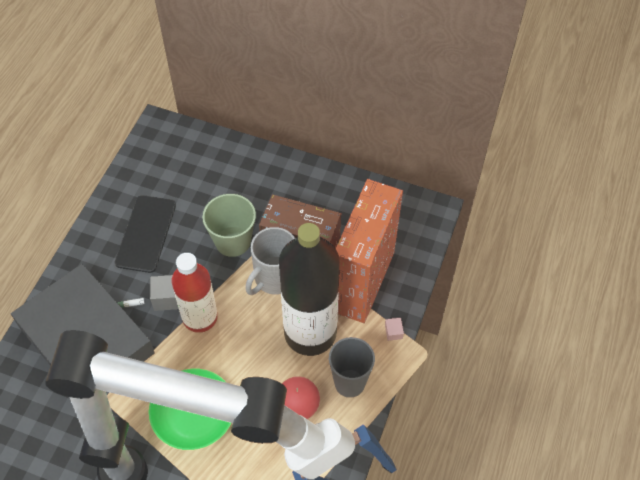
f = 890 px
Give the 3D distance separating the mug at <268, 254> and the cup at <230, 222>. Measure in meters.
That's roughly 0.10 meters.
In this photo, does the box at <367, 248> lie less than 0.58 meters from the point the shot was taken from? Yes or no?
No
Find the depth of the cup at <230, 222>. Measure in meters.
Looks like 1.58 meters.
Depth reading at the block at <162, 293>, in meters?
I'd estimate 1.48 meters.
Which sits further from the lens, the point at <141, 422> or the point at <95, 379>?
I'd go with the point at <141, 422>.
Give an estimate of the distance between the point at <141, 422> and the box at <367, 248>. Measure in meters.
My estimate is 0.45 meters.
